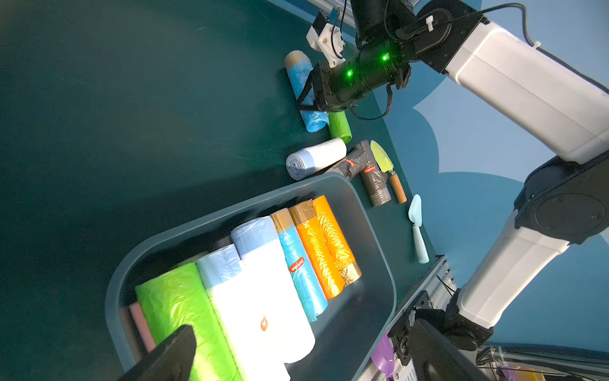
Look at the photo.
versus the dark teal storage box at pixel (347, 328), the green roll at pixel (172, 297) in camera depth: closer
toward the white roll at pixel (311, 159), the camera-relative depth direction for the green roll at pixel (172, 297): farther
The dark teal storage box at pixel (347, 328) is placed, relative to the green roll at pixel (172, 297), to the right in this shot.
direction to move the white roll at pixel (311, 159) to reach the green roll at pixel (172, 297), left or right: left
In this shot, the vertical image direction of the white roll at pixel (311, 159) with respect to the green roll at pixel (172, 297) is up.
Vertical direction in the photo, the white roll at pixel (311, 159) to the dark teal storage box at pixel (347, 328): down.
